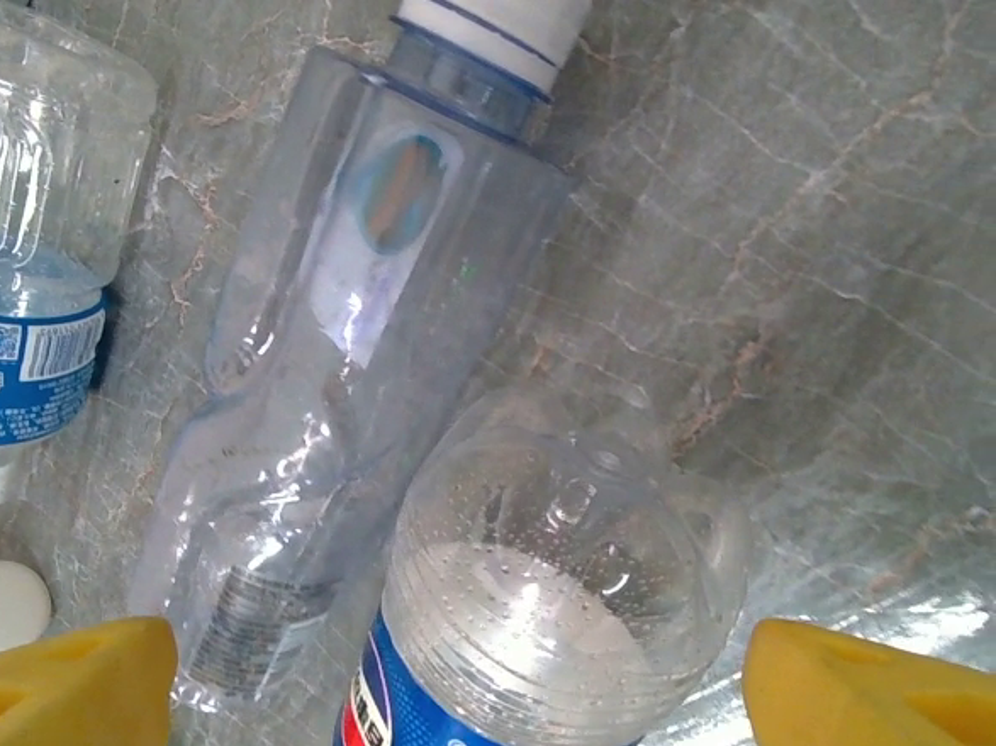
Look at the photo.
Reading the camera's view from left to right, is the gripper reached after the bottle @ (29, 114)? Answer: yes
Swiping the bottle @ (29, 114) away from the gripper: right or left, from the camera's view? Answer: left
